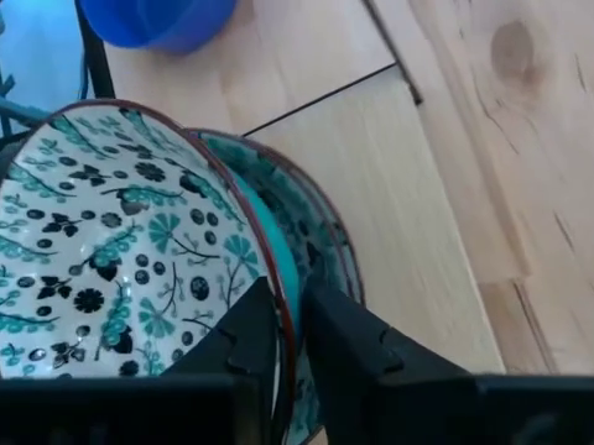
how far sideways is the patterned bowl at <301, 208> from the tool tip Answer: That's 0.003 metres to the right.
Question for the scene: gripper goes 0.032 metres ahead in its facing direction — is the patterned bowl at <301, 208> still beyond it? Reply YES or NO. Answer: NO
